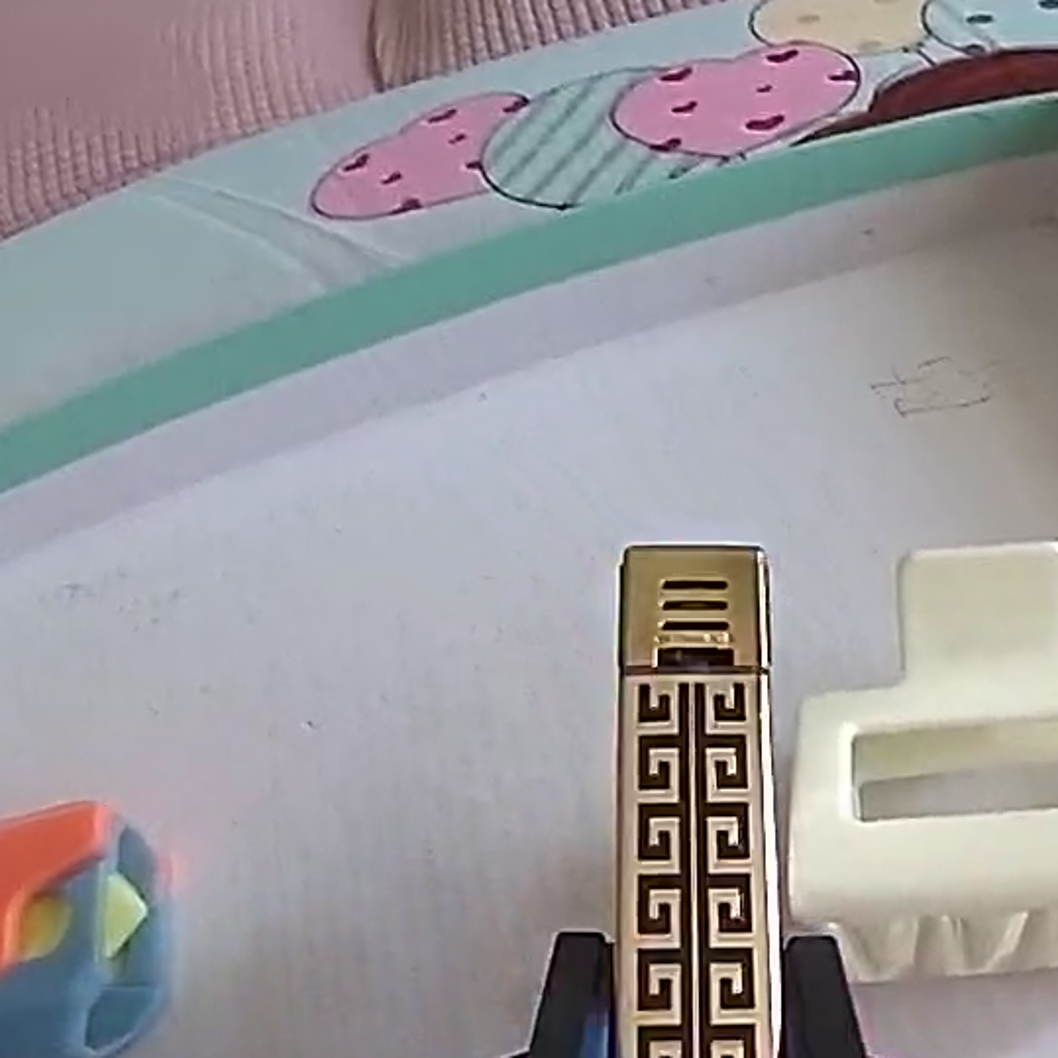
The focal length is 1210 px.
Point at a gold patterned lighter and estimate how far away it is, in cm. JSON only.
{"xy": [693, 939], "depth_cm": 11.1}
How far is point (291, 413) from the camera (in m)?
0.23
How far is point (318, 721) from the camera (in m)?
0.20
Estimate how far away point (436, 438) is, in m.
0.23
